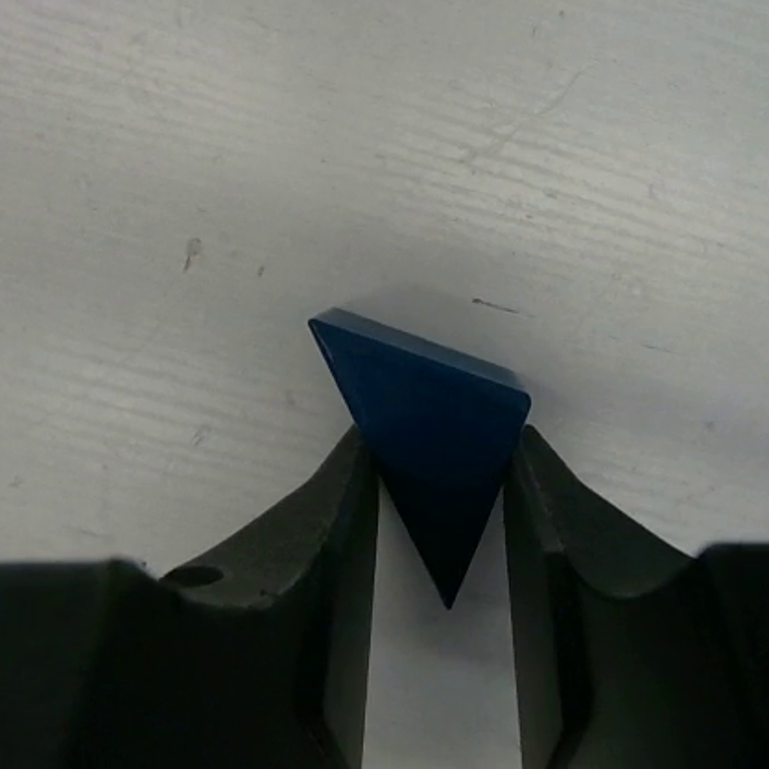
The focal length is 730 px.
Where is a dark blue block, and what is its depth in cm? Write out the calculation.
Location: (436, 410)
Endpoints: (380, 462), (525, 393)
Span in pixels = sqrt((525 - 380)^2 + (462 - 393)^2) = 161 px
Physical span: about 2.9 cm
Depth = focal length * physical span / span in pixels = 730 * 2.9 / 161 = 13.1 cm
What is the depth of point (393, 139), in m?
0.145
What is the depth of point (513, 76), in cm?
14.3
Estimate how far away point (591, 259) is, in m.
0.146
